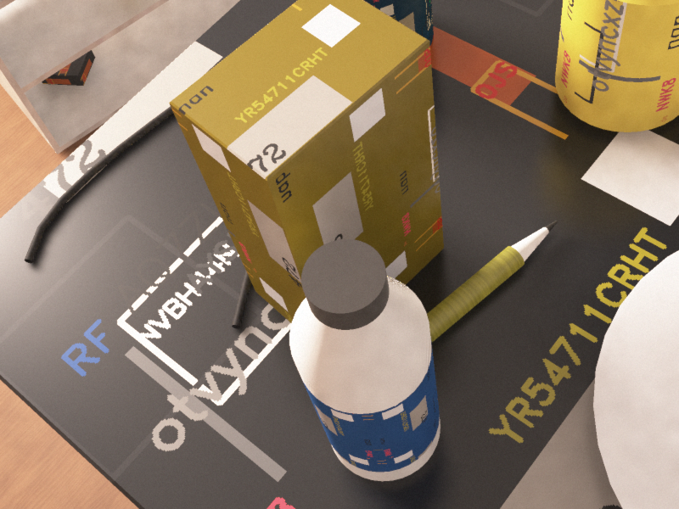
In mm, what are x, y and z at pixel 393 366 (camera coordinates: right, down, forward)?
(20, 42, 330)

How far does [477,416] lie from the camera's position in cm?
43.6

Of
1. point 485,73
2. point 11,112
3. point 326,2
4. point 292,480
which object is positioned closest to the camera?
point 326,2

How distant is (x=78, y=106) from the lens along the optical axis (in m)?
1.678

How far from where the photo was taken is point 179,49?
1.718 metres

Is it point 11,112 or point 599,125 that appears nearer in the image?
point 599,125

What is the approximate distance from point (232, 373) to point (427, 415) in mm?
126

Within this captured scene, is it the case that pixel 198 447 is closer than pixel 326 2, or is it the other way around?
pixel 326 2

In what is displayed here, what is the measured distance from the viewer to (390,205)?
41.1cm

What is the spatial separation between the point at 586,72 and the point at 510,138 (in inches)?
2.39

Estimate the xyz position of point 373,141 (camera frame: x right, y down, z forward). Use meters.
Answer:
(0.014, -0.047, 0.365)

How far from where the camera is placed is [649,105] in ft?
1.588

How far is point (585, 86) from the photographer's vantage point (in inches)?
19.25

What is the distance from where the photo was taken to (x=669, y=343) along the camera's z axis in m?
0.431

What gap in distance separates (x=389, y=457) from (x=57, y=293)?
0.743 feet

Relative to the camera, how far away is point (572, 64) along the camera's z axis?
48.7 centimetres

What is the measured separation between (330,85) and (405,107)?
1.52 inches
